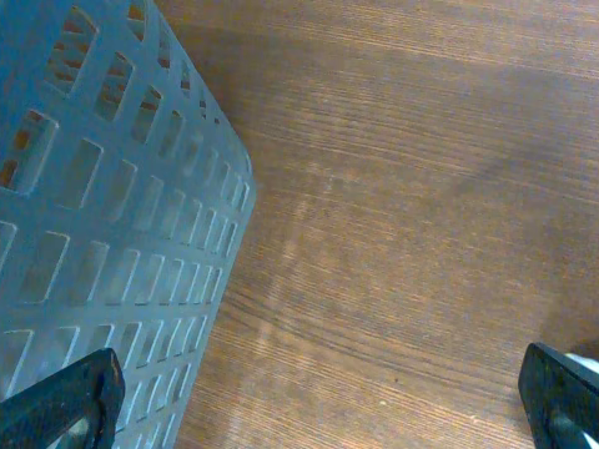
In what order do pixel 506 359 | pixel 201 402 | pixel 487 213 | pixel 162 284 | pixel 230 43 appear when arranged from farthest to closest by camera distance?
pixel 230 43
pixel 201 402
pixel 487 213
pixel 506 359
pixel 162 284

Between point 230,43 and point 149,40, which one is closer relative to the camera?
point 149,40

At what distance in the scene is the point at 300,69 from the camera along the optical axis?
1.290ft

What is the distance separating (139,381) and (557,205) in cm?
31.7

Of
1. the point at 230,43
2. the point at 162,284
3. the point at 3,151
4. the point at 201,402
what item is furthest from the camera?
the point at 230,43

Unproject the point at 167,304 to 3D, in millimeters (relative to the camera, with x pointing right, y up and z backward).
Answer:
(-77, -47, -243)

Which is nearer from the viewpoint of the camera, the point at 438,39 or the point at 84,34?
the point at 84,34

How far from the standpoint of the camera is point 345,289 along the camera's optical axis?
1.091 ft

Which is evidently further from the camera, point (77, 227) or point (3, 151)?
point (77, 227)

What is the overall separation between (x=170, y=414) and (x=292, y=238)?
0.165 metres

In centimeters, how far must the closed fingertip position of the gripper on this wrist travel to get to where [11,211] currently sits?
11.1

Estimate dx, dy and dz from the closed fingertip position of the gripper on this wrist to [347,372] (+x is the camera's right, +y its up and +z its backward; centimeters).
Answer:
(3.3, -8.3, -22.2)

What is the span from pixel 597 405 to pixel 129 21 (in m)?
0.188

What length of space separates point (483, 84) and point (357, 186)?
141 mm

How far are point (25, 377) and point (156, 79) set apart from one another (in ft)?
0.432

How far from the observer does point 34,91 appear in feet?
0.420

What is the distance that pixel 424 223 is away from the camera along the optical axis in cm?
32.7

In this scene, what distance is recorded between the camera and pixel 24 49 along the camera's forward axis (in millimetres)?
118

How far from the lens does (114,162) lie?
0.570 ft

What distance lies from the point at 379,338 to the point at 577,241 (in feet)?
0.550

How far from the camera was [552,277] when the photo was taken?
291mm

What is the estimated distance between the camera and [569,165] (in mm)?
305

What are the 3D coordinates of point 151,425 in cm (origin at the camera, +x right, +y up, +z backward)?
(-9.8, -13.4, -27.4)

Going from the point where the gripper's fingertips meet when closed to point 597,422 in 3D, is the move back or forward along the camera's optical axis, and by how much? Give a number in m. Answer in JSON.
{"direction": "back", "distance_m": 0.028}

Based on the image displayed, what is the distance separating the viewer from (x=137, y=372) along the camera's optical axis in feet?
0.759

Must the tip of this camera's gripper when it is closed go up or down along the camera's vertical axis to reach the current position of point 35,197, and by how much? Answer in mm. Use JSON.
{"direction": "up", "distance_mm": 43}

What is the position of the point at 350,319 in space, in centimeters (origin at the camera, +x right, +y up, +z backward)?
(4.1, -7.7, -32.6)
